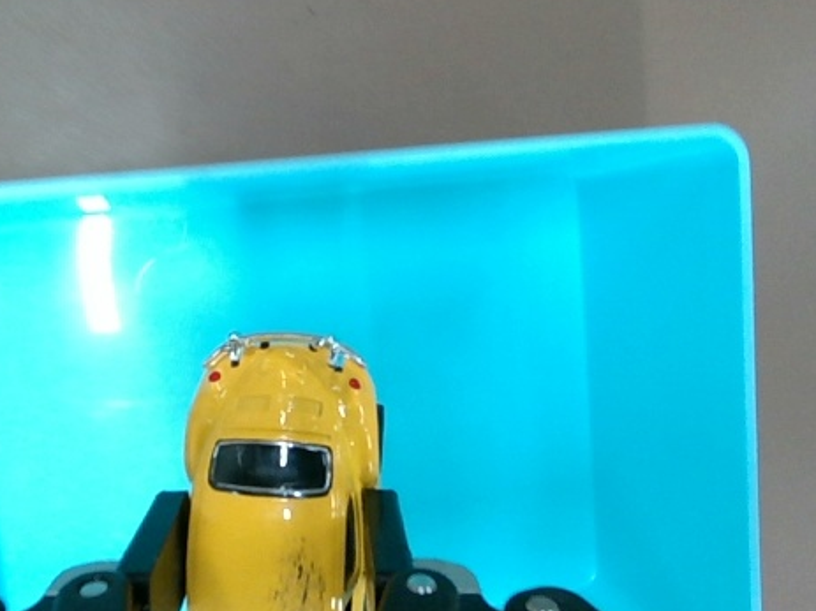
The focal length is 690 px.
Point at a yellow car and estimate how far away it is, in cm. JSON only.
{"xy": [282, 430], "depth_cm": 14.4}
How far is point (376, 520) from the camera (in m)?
0.14
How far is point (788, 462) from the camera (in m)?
0.37
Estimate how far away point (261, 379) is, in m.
0.15
